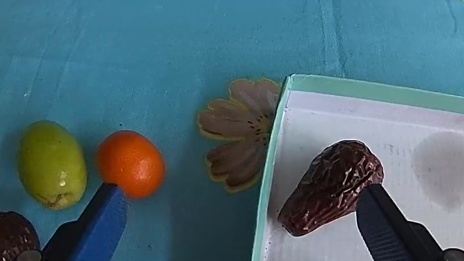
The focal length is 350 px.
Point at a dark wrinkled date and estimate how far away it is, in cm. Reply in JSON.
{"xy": [329, 180], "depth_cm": 15.3}
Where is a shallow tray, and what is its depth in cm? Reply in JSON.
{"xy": [440, 97], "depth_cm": 17.8}
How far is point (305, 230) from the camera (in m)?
0.154
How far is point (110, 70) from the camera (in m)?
0.219
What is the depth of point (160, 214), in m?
0.171
